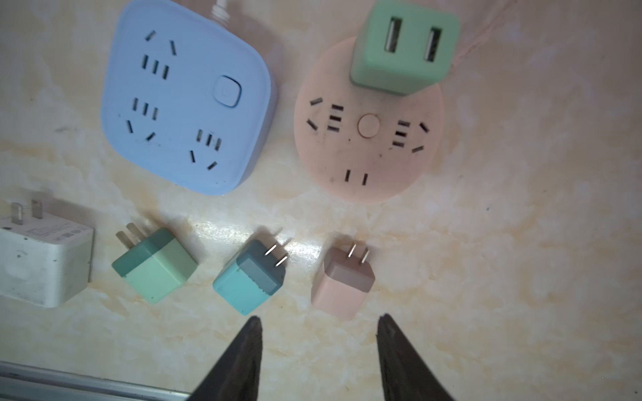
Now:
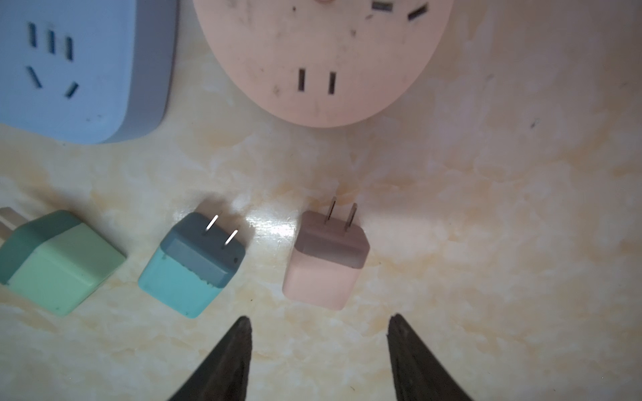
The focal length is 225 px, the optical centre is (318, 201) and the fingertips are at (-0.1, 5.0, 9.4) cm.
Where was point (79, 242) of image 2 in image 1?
[174, 252]
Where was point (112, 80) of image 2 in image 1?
[237, 163]
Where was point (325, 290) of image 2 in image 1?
[343, 305]
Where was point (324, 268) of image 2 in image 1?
[343, 289]
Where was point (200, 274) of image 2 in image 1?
[259, 284]
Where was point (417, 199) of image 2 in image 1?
[409, 248]
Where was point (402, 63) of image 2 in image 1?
[406, 174]
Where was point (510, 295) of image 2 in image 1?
[471, 325]
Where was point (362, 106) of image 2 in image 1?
[381, 194]
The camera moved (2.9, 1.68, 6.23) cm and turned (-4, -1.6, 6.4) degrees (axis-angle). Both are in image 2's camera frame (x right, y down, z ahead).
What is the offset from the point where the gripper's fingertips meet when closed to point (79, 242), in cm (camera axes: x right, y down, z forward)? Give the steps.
In image 1: (174, 252)
Lens distortion: small
Corrected for the turn = (174, 252) rotated by (4, 1.6, -6.4) degrees = (190, 250)
Shift in x = 190 − 79 = 111 px
Pixels from centre = 190 − 318 = -128 px
Depth = (focal length × move right − pixels from centre × move ahead) ÷ shift = (225 × 2.9 − (-128) × 6.23) ÷ 111 = (652.5 − (-797.44)) ÷ 111 = 1449.94 ÷ 111 = 13.1 cm
Right of the camera ≈ -14.0 cm
Down from the camera ≈ 2.2 cm
From the fingertips = (right, down, depth) − fingertips = (-14.0, 2.2, 13.1) − (-0.1, 5.0, 9.4) = (-13.9, -2.8, 3.7) cm
Between the fingers? no
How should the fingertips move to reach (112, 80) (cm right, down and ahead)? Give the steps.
In image 1: (237, 163)
Lens distortion: small
Corrected for the turn = (237, 163) rotated by (4, 1.6, -6.4) degrees = (238, 156)
Shift in x = 238 − 112 = 126 px
Pixels from centre = 238 − 318 = -80 px
Depth = (focal length × move right − pixels from centre × move ahead) ÷ shift = (225 × 2.9 − (-80) × 6.23) ÷ 126 = (652.5 − (-498.4)) ÷ 126 = 1150.9 ÷ 126 = 9.1 cm
Right of the camera ≈ -8.4 cm
Down from the camera ≈ -4.6 cm
From the fingertips = (right, down, depth) − fingertips = (-8.4, -4.6, 9.1) − (-0.1, 5.0, 9.4) = (-8.3, -9.6, -0.3) cm
Between the fingers? no
